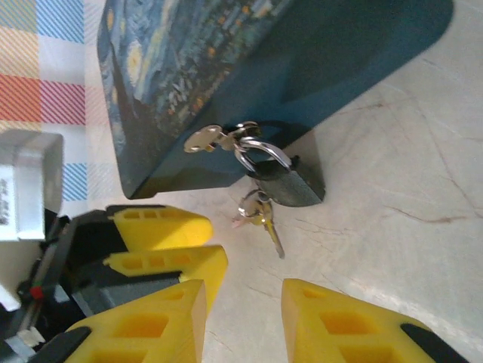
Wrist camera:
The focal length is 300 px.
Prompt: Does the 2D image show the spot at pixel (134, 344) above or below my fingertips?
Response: Below

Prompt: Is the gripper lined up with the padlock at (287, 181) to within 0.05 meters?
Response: Yes

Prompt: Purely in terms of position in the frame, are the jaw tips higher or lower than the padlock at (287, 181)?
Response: Lower

